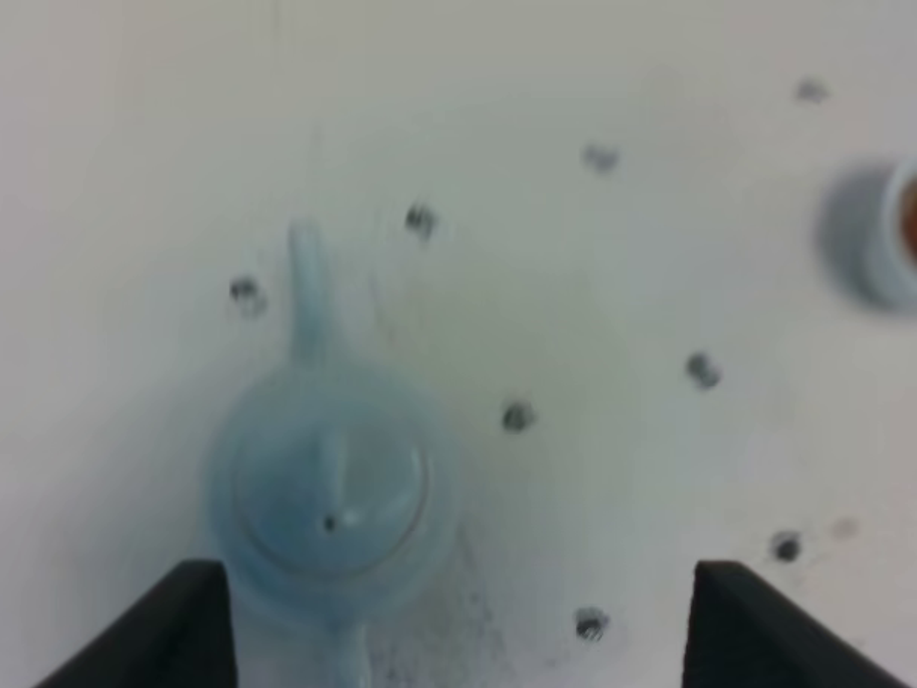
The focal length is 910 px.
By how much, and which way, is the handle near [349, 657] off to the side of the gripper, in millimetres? left: 32 millimetres
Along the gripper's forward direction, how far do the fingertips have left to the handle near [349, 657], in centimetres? about 12.6 centimetres
